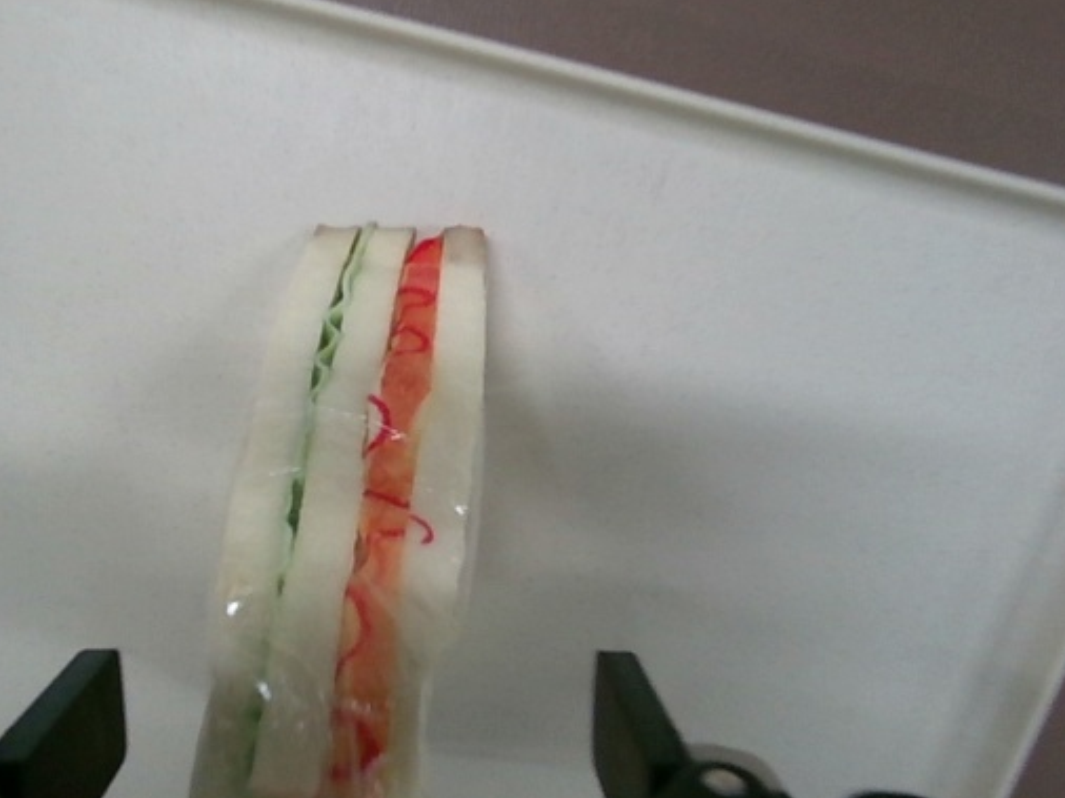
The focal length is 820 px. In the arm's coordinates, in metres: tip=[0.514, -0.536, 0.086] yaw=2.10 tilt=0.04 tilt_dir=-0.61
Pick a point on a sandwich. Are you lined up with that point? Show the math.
Sandwich: pixel (346, 559)
Spot straight below the gripper: (366, 664)
Gap right in the picture ≈ -0.003 m
Gap up in the picture ≈ 0.024 m
Picture right, in the arm's axes = (cos(yaw), sin(yaw)) = (cos(2.10), sin(2.10)) = (-0.505, 0.863)
Picture up, in the arm's axes = (-sin(yaw), cos(yaw)) = (-0.863, -0.505)
Move = gap right * picture right + gap up * picture up = -0.003 * (-0.505, 0.863) + 0.024 * (-0.863, -0.505) = (-0.019, -0.015) m
New position = tip + move = (0.514, -0.536) + (-0.019, -0.015) = (0.495, -0.551) m
Distance to move = sqrt((-0.019)^2 + (-0.015)^2) = 0.024 m
Lined up (within 0.02 m)? 0.024 >= 0.02, so no
